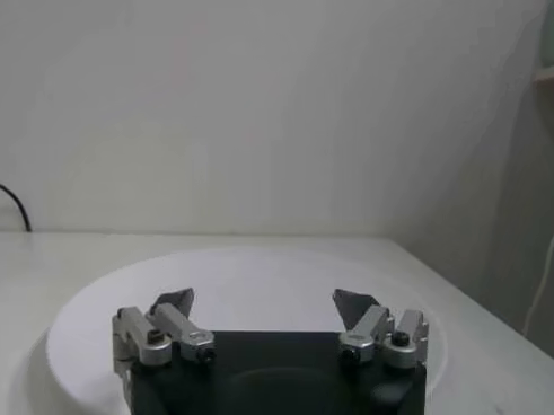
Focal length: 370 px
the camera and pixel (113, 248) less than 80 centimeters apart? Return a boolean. True
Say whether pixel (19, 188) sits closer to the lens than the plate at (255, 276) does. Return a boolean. False
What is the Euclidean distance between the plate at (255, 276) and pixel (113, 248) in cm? 25.4 centimeters
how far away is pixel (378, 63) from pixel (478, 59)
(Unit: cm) 16.5 centimeters
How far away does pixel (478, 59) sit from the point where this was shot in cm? 62.8 centimeters
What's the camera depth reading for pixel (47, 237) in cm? 59.7 centimeters
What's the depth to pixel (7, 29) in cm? 55.4 centimeters
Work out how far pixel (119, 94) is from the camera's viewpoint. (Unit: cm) 58.8 centimeters
